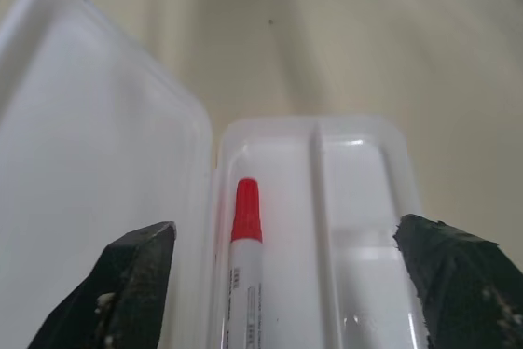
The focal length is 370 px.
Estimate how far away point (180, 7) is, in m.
0.28
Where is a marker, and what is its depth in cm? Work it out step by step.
Location: (242, 336)
Edges: (227, 300), (261, 301)
Size in the image = √((261 - 227)² + (301 - 300)²) = 34 px
True size ≈ 1.4 cm
Depth = focal length × true size / size in the image = 370 × 1.4 / 34 = 15.2 cm
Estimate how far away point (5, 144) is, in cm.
9.9
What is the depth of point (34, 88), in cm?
11.1
